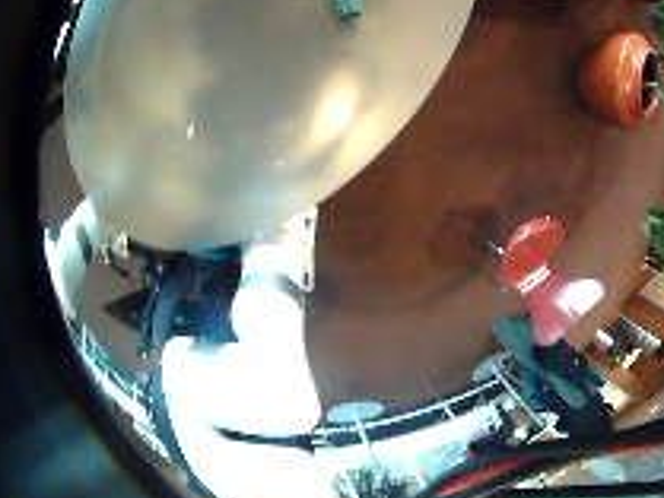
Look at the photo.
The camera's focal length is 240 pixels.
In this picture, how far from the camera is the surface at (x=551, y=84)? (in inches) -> 29 in
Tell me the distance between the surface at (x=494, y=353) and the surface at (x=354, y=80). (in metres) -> 3.04 m
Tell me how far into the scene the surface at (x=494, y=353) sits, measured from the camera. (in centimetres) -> 233 cm
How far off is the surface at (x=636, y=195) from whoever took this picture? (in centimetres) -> 125 cm
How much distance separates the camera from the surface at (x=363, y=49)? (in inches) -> 10 in
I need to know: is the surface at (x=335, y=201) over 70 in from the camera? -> nope
